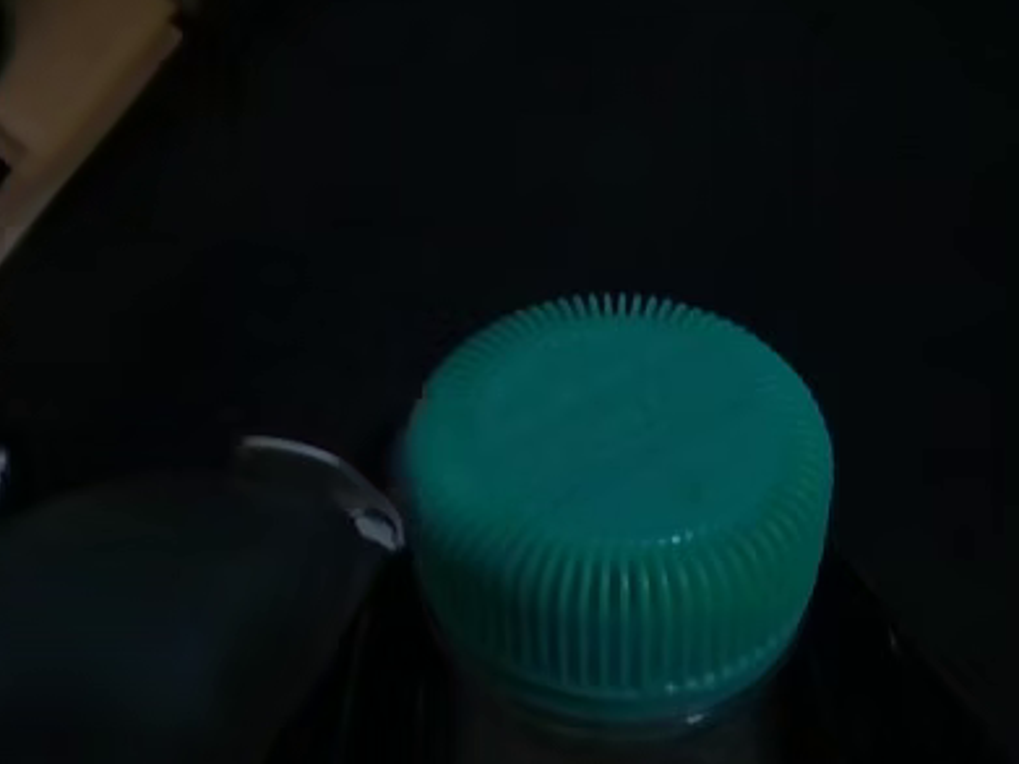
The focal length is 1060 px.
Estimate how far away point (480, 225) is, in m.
0.568
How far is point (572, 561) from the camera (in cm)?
6.5
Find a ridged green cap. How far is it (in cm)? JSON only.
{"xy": [618, 457], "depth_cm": 7.0}
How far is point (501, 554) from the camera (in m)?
0.067
